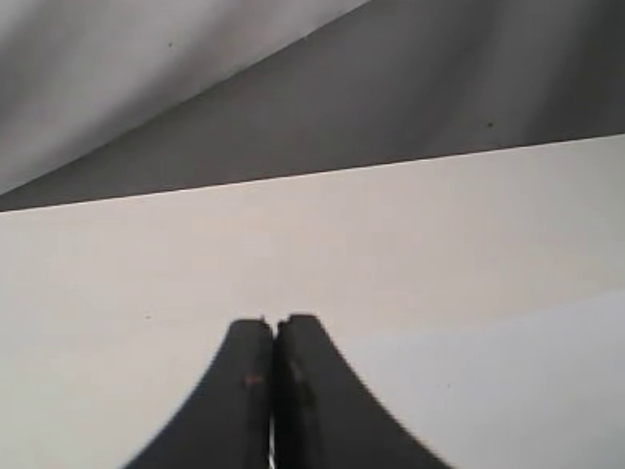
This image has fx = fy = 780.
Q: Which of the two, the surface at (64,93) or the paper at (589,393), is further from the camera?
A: The surface at (64,93)
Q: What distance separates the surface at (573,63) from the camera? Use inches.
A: 46.7 inches
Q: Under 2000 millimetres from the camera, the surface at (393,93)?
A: Yep
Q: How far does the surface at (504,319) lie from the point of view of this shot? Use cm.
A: 52.5 centimetres
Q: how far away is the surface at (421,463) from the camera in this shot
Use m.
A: 0.079 metres
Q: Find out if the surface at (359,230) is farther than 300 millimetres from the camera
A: Yep
